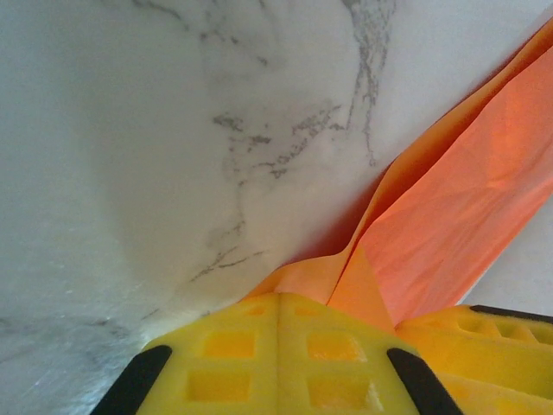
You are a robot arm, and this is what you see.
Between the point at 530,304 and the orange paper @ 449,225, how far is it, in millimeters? 548 mm
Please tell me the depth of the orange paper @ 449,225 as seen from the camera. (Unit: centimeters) 16.4 cm
